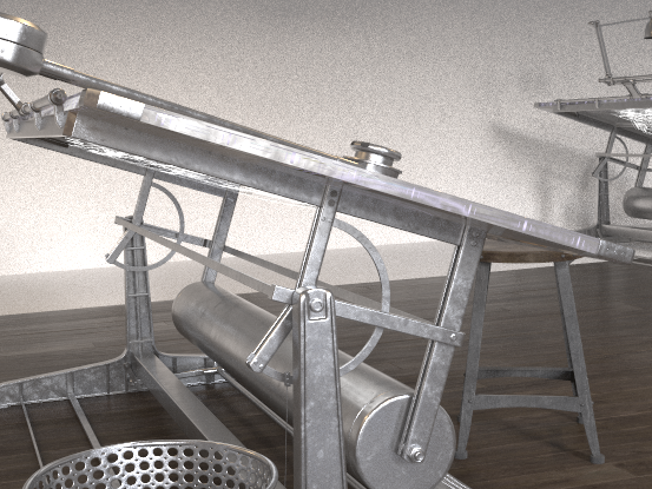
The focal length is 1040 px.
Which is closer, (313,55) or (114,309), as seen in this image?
(114,309)

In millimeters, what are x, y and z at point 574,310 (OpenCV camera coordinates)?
(604, 162, 2614)

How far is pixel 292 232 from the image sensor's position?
7031 millimetres

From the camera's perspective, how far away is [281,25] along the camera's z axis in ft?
22.5

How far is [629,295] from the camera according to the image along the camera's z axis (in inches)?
194

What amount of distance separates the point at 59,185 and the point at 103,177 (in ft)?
0.92

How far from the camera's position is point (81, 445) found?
2.81 m

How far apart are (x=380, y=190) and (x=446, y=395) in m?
1.80

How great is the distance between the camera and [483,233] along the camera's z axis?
6.13ft

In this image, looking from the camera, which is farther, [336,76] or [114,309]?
[336,76]

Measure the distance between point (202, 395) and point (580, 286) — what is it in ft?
8.23

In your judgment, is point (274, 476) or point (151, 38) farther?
point (151, 38)

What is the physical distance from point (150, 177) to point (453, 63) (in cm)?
442

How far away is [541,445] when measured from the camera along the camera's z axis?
2742 mm

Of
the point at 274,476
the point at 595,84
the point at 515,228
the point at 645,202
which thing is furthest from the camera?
the point at 595,84

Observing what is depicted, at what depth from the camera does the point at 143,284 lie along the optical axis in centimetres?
337

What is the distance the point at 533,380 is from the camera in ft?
11.2

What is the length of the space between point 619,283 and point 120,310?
244cm

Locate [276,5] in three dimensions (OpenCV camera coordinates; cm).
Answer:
(-33, -156, 684)

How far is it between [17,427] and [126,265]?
0.61 metres

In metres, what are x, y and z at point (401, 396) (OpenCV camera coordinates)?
(0.13, 0.27, 1.88)

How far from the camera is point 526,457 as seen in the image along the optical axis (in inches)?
104

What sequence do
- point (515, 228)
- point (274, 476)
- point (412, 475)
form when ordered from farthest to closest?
point (412, 475) > point (515, 228) > point (274, 476)
